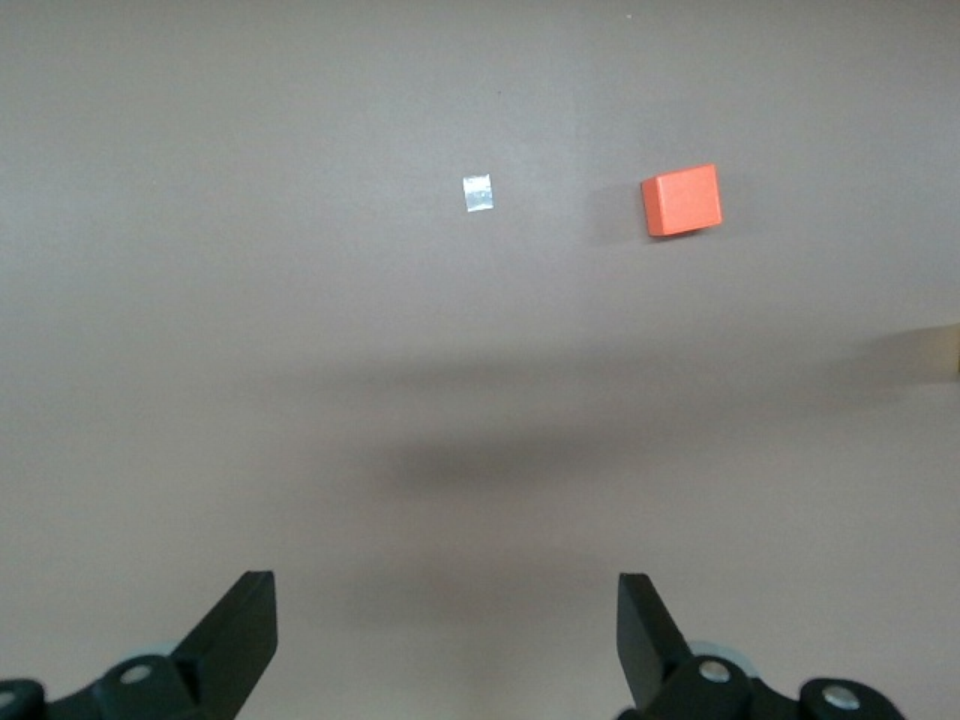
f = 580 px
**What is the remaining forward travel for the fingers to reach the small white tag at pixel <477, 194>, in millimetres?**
379

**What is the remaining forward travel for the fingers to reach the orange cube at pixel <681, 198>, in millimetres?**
335

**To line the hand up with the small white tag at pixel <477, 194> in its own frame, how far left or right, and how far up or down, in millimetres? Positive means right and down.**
3, -186

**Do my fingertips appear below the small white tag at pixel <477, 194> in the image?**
yes

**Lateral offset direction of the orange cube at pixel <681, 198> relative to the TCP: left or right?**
right

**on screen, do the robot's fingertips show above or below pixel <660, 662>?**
above

